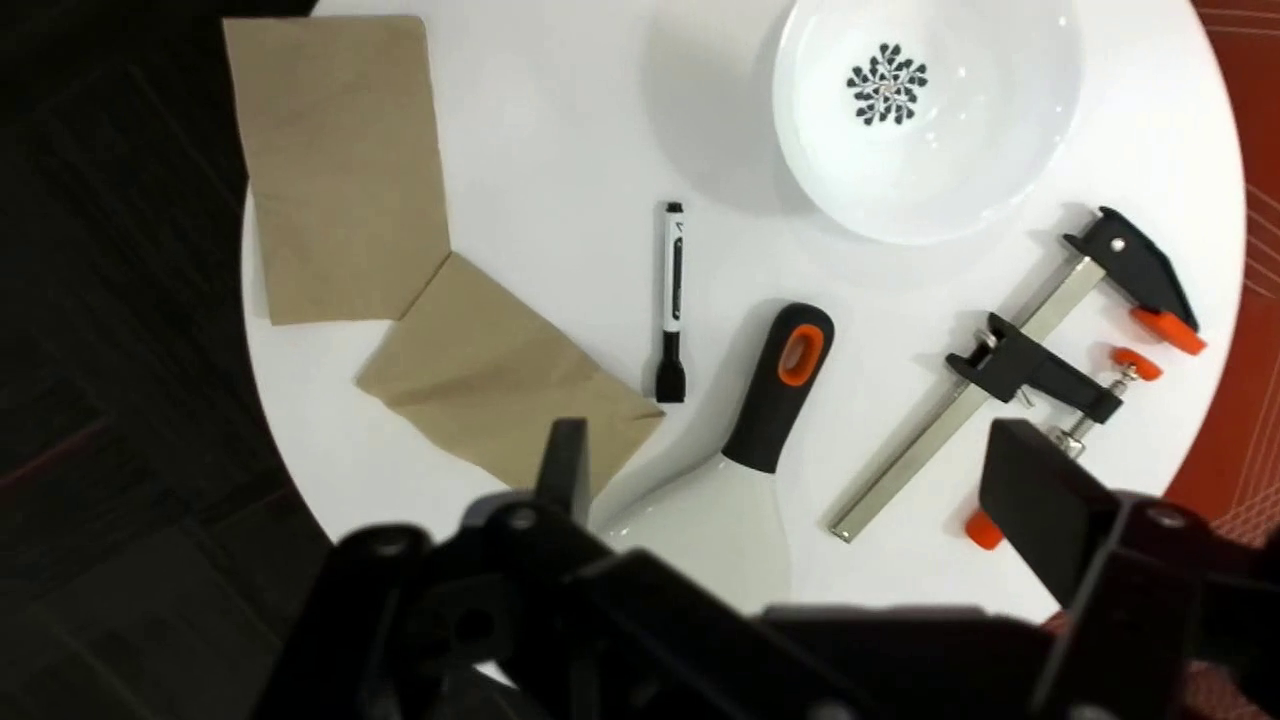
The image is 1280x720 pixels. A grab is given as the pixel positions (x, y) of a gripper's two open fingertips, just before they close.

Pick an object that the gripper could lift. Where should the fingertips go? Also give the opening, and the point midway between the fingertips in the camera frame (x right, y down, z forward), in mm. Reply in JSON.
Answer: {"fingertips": [[1040, 422], [1074, 333]], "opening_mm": 62, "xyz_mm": [264, 10, 473]}

